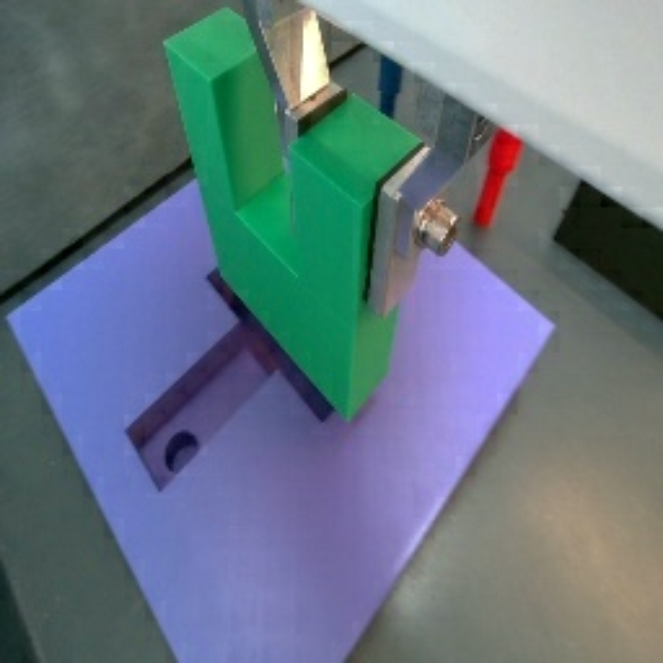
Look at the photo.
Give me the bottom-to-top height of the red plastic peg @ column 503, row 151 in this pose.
0.064 metres
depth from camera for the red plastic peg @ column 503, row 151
0.299 metres
